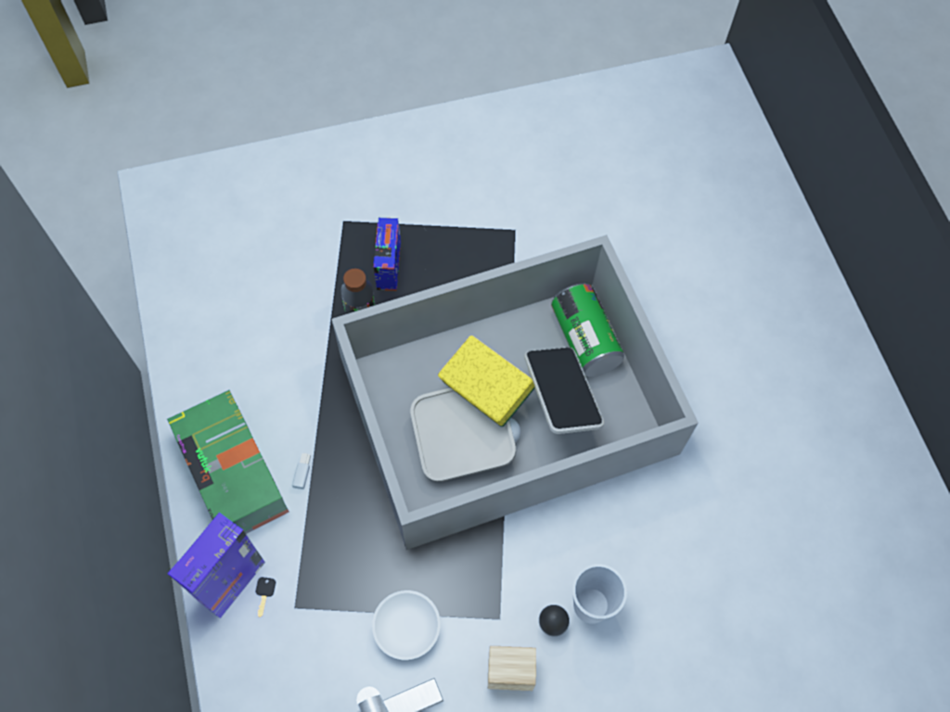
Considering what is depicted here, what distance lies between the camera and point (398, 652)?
128.6cm

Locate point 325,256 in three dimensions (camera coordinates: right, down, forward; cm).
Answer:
(-22.7, -15.1, 154.7)

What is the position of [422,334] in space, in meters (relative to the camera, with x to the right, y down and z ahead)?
(-0.076, -0.031, 1.472)

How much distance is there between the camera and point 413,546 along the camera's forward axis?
135.1 centimetres

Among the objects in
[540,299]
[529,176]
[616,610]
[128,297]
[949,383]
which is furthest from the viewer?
[128,297]

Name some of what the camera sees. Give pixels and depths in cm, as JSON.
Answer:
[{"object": "tray", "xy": [457, 437], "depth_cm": 138.6}, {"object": "block", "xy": [511, 667], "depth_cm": 123.7}]

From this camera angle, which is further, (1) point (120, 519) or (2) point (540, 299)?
(1) point (120, 519)

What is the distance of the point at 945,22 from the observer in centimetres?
269.1

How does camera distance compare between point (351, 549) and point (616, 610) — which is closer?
point (616, 610)

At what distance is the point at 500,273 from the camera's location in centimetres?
139.9

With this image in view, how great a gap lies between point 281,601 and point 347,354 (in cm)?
33.1

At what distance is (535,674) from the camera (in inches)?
48.60

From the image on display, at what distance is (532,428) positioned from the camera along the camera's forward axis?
1.427 metres

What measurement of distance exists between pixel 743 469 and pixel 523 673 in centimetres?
42.5

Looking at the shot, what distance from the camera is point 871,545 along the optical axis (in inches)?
53.91

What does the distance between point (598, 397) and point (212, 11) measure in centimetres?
177.2

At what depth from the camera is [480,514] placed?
4.362 feet

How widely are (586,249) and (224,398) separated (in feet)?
1.757
